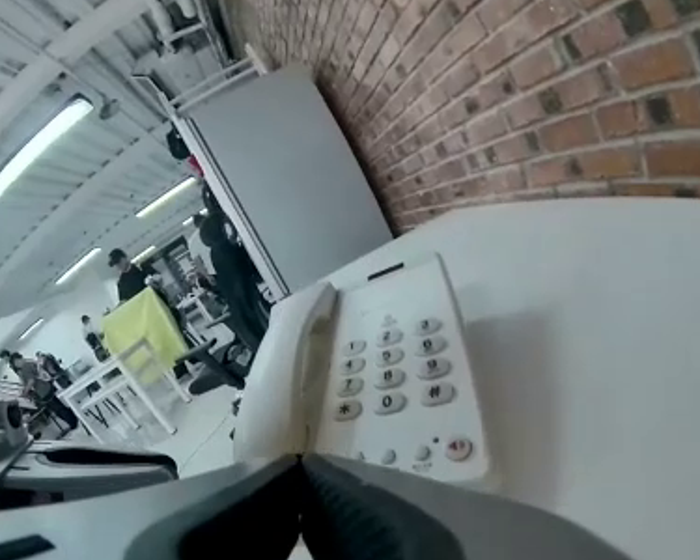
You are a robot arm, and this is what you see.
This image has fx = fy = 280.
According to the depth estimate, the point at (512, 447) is 13.9 centimetres from the camera.
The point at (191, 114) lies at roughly 89.5 centimetres from the camera.
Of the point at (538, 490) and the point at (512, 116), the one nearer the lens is the point at (538, 490).
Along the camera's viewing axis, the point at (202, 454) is 134.8 centimetres out.
